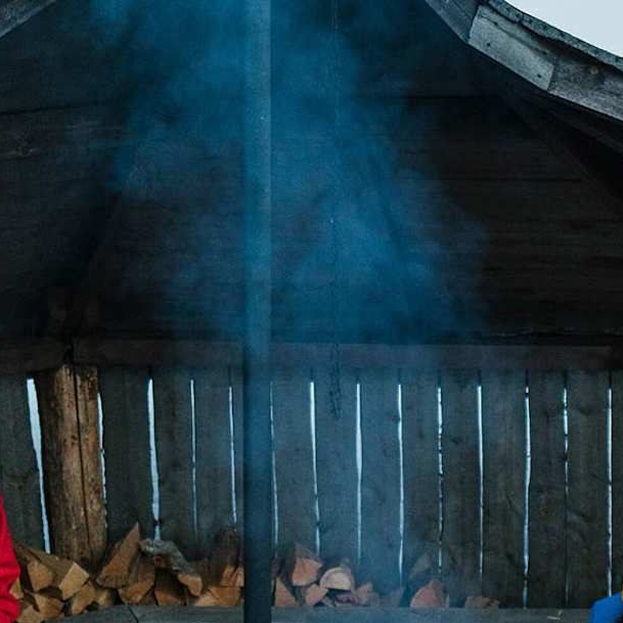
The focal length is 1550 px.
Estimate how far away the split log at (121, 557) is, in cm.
690.2
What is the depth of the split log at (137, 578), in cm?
694.1
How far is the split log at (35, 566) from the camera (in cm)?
662.5
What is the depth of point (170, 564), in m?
7.004
